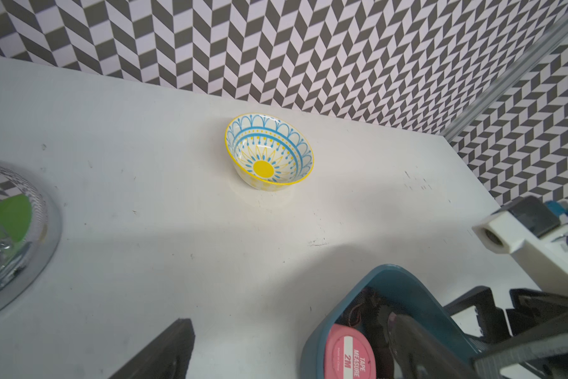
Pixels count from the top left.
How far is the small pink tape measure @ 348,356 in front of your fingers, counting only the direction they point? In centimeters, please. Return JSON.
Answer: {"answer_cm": 6.4}
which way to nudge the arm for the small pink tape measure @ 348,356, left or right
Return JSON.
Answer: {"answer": "right"}
